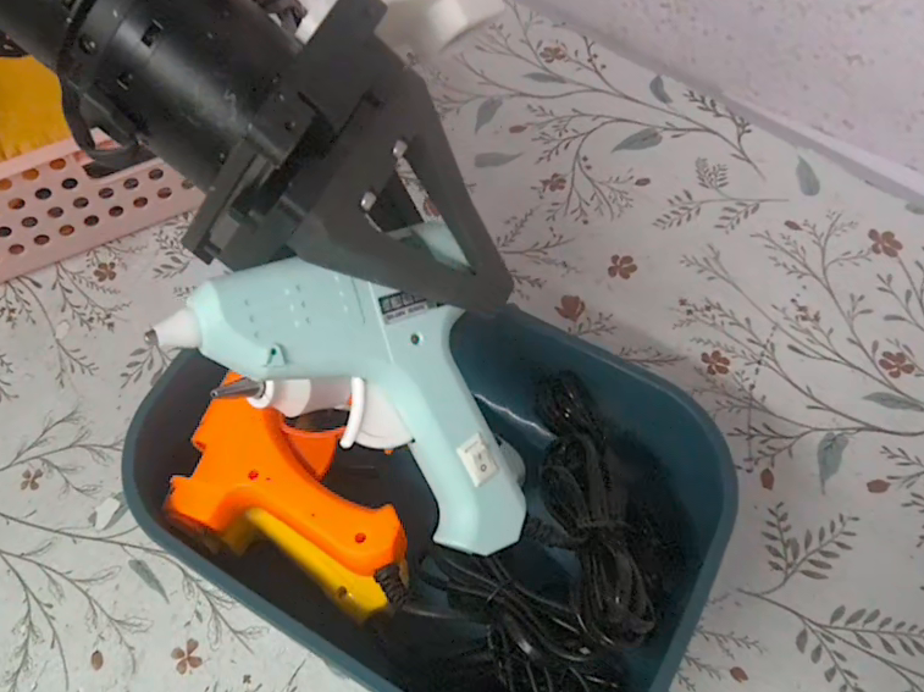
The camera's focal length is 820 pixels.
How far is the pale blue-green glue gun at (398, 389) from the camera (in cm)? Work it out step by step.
Physical size ≈ 12.1 cm
Edge pixels: (233, 272), (519, 476)
Size in the image = √((519 − 233)² + (476 − 272)²) = 351 px
Depth = focal length × physical size ÷ size in the image = 820 × 12.1 ÷ 351 = 28.3 cm
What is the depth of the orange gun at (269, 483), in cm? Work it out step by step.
Physical size ≈ 10.8 cm
Edge pixels: (192, 443), (405, 556)
Size in the image = √((405 − 192)² + (556 − 443)²) = 241 px
Depth = focal length × physical size ÷ size in the image = 820 × 10.8 ÷ 241 = 36.7 cm
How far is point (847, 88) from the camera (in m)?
0.504
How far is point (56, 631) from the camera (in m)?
0.389
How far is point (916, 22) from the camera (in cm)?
45.4
